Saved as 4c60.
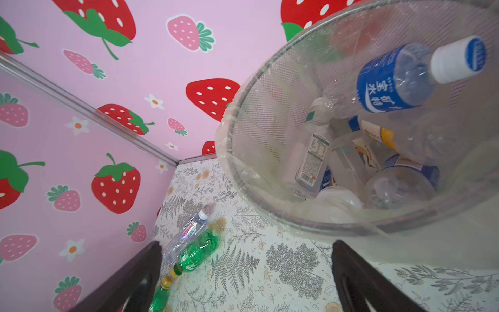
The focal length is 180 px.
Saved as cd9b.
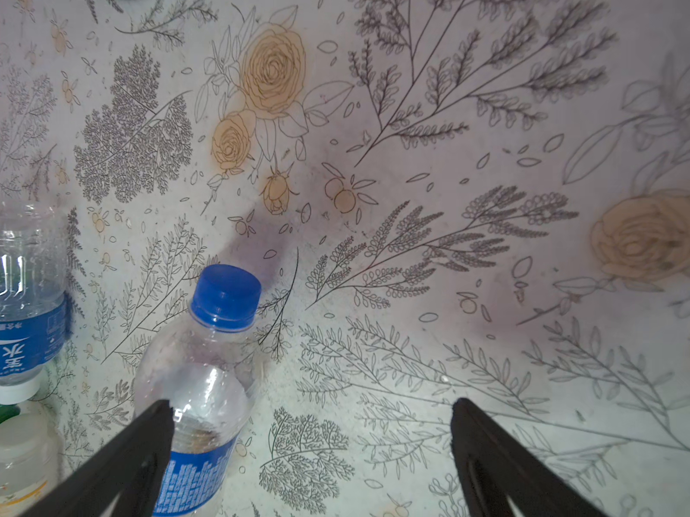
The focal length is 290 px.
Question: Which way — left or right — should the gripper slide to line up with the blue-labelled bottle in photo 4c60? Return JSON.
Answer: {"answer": "right"}

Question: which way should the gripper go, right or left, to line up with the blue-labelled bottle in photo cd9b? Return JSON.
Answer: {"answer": "left"}

